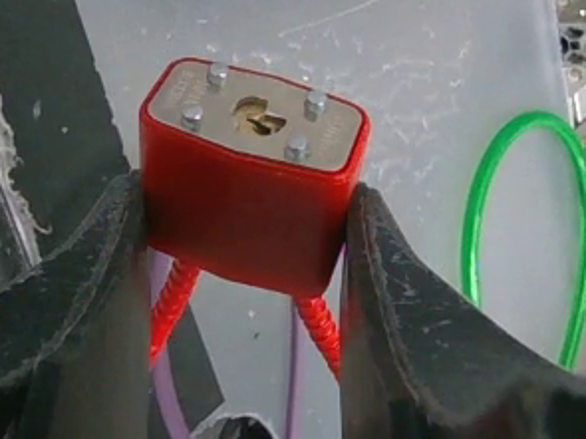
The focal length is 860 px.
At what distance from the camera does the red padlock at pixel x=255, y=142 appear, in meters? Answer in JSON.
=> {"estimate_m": 0.124}
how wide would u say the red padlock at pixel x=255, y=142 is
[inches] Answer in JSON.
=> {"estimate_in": 1.2}
